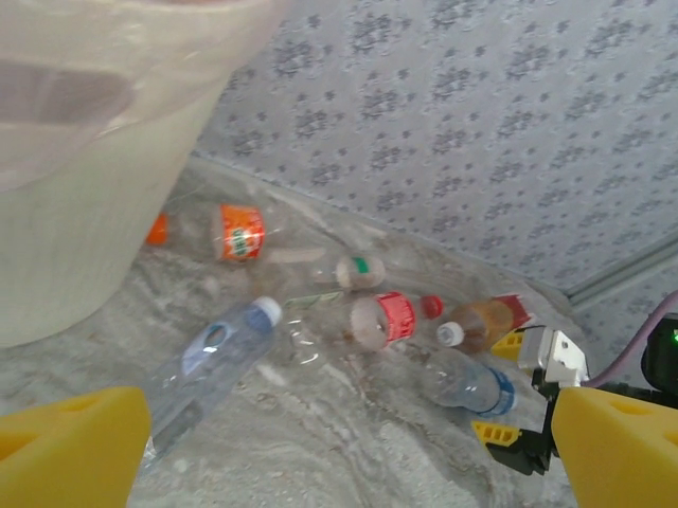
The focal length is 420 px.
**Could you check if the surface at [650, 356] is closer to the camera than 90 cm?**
Yep.

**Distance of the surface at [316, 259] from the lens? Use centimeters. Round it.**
49 cm.

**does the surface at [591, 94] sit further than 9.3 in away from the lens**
Yep.

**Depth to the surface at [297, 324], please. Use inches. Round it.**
18 in.

